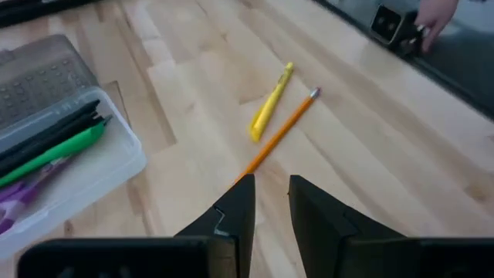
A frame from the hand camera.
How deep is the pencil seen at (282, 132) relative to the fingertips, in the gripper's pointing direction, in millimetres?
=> 182 millimetres
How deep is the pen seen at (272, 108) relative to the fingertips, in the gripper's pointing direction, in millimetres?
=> 211 millimetres
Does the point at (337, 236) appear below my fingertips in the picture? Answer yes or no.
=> Yes
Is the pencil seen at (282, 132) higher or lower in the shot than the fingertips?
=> Higher
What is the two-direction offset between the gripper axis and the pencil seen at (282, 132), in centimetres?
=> Right 3 centimetres; down 3 centimetres
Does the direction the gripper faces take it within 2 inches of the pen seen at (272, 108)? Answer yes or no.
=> Yes
